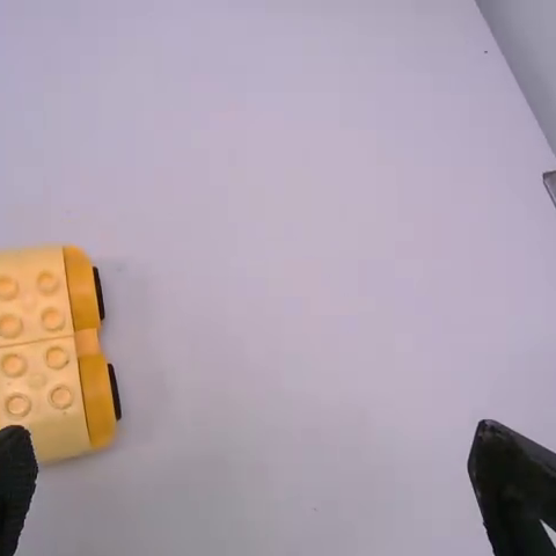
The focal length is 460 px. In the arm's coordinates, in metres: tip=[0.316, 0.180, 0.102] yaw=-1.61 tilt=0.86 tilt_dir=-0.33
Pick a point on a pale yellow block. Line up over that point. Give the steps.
Pale yellow block: at (34, 375)
Where the gripper would land: (162, 452)
Error right in the picture ≈ -0.057 m
Error up in the picture ≈ 0.028 m
Picture right, in the arm's axes = (cos(yaw), sin(yaw)) = (cos(-1.61), sin(-1.61)) = (-0.039, -0.999)
Picture up, in the arm's axes = (-sin(yaw), cos(yaw)) = (0.999, -0.039)
Move = error right · picture right + error up · picture up = -0.057 · (-0.039, -0.999) + 0.028 · (0.999, -0.039) = (0.030, 0.056) m
Target = tip + move = (0.316, 0.180) + (0.030, 0.056) = (0.346, 0.236) m
Length of the move = √(0.030² + 0.056²) = 0.064 m
Lined up already (within 0.02 m)? 0.064 ≥ 0.02, so no
